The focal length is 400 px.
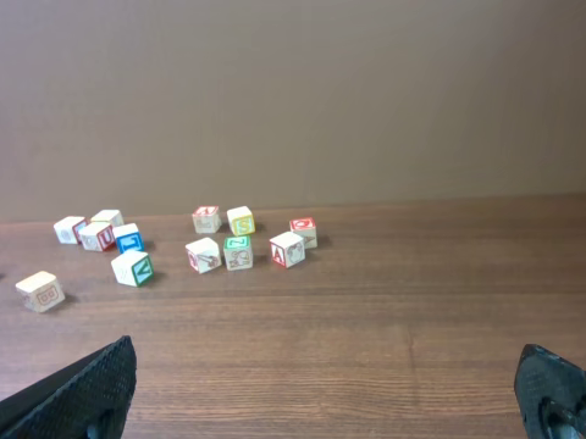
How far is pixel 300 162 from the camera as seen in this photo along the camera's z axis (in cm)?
60.3

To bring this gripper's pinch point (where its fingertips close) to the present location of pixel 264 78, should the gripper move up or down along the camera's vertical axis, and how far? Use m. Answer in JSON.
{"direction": "up", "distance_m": 0.230}

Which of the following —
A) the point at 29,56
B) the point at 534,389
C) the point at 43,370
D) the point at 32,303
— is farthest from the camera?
the point at 29,56

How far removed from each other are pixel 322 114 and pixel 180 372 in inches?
15.15

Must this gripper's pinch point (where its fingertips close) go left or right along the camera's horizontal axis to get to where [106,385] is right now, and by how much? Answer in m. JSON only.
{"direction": "left", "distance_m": 0.047}

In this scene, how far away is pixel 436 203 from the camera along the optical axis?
59.6 centimetres

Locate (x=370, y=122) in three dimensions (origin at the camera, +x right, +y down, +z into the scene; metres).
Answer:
(0.113, -0.141, 0.566)

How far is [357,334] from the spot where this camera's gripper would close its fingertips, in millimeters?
281

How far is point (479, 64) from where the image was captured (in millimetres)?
517

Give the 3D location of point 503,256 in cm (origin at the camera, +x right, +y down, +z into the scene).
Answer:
(24.9, 4.4, 44.6)

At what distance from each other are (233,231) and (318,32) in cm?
29.0

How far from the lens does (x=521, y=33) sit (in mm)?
495

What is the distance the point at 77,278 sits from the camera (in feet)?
1.67

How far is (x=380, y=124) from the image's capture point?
0.57m

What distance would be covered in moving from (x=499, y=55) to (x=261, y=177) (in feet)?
1.24

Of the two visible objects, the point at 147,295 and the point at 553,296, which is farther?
the point at 147,295

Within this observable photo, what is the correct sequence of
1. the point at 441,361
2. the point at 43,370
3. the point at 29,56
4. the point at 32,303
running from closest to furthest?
the point at 441,361 < the point at 43,370 < the point at 32,303 < the point at 29,56

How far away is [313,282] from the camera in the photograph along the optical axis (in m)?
0.45

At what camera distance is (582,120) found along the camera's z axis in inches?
21.04

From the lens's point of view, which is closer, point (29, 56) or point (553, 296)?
point (553, 296)

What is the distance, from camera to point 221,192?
0.64m

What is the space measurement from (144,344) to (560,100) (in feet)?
2.00

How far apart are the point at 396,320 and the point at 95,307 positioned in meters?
0.32

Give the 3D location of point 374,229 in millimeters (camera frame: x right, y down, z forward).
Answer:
(114, 14, 542)

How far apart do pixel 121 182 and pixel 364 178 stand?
1.251ft

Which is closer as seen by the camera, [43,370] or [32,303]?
[43,370]

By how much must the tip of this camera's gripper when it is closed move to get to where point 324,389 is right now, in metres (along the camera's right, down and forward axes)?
(0.017, 0.100, 0.217)
